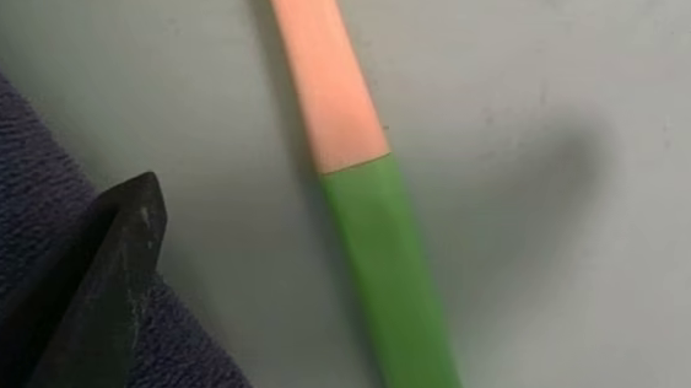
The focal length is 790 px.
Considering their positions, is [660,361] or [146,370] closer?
[146,370]

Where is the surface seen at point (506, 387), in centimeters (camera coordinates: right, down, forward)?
(3.4, 4.1, 16.2)

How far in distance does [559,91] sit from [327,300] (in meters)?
0.063

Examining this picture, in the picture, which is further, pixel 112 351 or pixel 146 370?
pixel 146 370

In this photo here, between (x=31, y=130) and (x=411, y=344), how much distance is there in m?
0.077

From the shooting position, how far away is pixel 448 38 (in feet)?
0.511

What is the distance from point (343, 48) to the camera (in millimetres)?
144

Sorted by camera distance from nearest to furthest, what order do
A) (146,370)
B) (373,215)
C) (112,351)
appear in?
1. (112,351)
2. (146,370)
3. (373,215)

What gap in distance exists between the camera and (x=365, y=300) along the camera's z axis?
15.0 cm

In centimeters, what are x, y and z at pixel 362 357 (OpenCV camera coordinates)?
(0.4, 3.4, 16.2)

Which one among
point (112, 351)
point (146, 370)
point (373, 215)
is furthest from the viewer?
point (373, 215)

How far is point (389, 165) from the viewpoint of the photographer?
0.147 m

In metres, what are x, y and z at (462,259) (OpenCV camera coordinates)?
(0.024, 0.013, 0.160)

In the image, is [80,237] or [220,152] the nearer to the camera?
[80,237]

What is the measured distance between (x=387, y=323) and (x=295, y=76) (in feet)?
0.161

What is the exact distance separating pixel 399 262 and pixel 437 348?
1.9cm

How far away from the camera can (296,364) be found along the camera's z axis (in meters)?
0.162

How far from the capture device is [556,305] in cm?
16.1

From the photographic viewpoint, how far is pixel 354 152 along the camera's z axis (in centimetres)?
14.5

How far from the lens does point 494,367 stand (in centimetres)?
16.2

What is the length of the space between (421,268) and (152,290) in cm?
4.9

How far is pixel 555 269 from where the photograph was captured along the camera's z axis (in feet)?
0.525

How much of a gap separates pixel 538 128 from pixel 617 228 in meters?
0.027
